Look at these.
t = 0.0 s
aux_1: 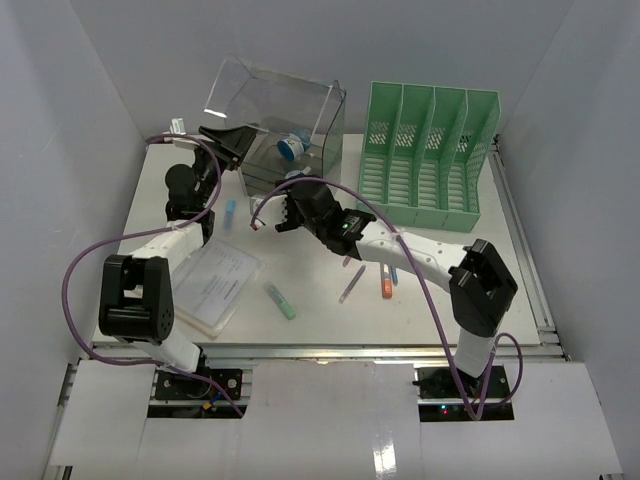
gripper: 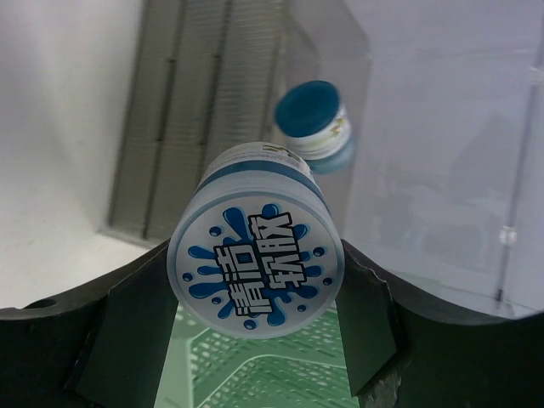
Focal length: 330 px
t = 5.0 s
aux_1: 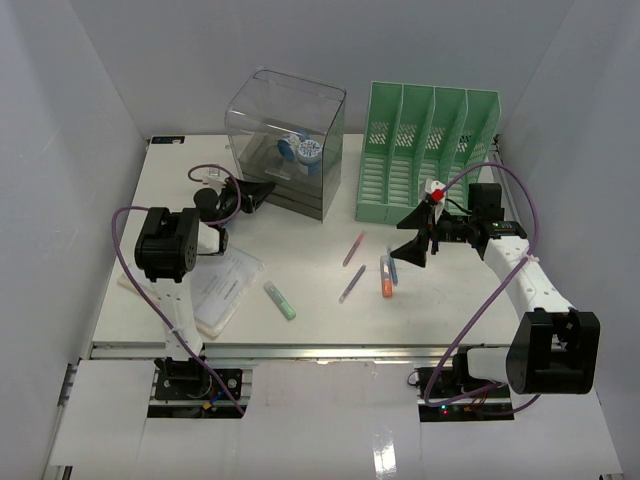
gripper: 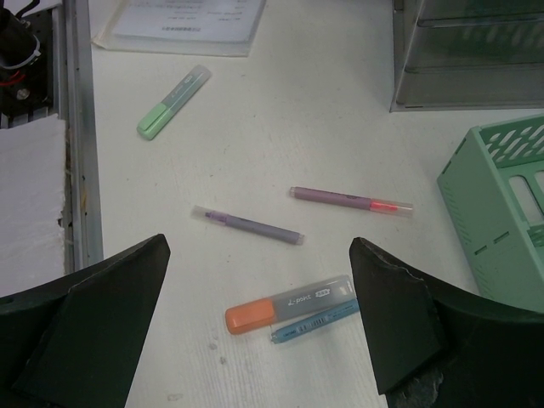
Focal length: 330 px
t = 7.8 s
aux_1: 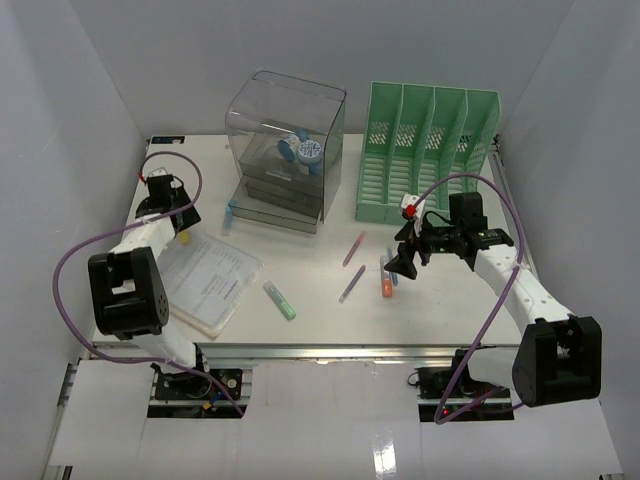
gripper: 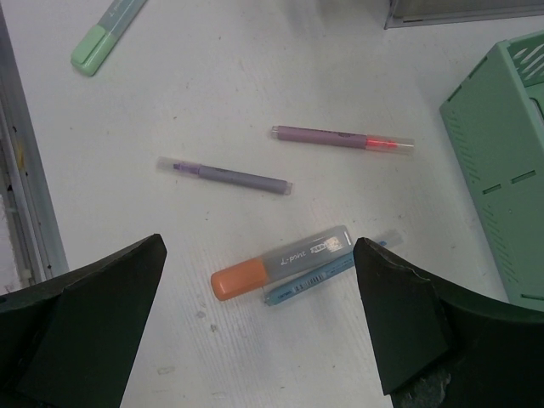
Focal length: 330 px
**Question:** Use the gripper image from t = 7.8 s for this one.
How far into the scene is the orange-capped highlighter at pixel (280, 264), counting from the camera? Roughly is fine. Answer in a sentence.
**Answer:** The range from the camera to the orange-capped highlighter at pixel (280, 264) is 27 centimetres.

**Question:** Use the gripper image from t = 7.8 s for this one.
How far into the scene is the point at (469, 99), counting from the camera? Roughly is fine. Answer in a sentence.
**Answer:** The z-distance from the camera to the point at (469, 99) is 24 centimetres.

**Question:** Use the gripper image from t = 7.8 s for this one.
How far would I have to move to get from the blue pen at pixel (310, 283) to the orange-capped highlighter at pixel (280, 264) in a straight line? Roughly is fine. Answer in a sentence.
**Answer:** Going straight from the blue pen at pixel (310, 283) to the orange-capped highlighter at pixel (280, 264) covers 3 centimetres.

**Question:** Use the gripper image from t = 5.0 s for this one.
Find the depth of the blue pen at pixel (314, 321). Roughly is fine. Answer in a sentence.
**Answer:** As far as I can tell, the blue pen at pixel (314, 321) is 29 centimetres from the camera.

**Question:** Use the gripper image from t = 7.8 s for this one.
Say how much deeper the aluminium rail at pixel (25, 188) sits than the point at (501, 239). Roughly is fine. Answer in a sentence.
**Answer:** The extra depth of the aluminium rail at pixel (25, 188) over the point at (501, 239) is 7 centimetres.

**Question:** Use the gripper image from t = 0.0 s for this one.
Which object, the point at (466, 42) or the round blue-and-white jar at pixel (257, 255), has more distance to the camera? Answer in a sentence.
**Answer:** Between the round blue-and-white jar at pixel (257, 255) and the point at (466, 42), the one that lies farther from the camera is the point at (466, 42).

